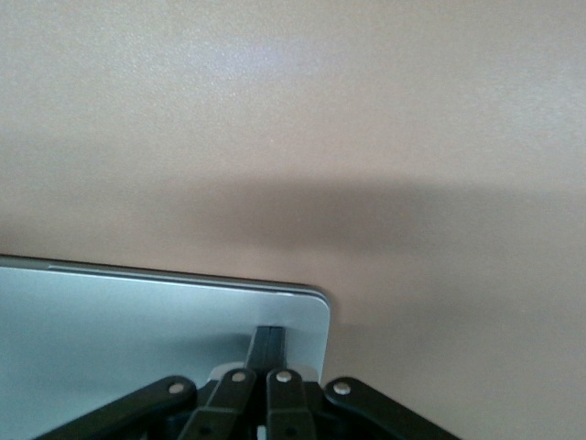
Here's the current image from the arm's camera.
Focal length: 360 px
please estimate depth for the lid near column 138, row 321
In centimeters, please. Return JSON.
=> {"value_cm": 16.1}
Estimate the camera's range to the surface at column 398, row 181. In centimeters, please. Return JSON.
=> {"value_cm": 16.0}
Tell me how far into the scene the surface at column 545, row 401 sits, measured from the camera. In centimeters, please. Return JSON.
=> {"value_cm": 18.9}
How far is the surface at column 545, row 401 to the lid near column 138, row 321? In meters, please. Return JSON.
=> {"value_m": 0.214}
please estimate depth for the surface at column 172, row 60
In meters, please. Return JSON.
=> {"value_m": 0.147}
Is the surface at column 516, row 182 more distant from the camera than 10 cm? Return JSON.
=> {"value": true}
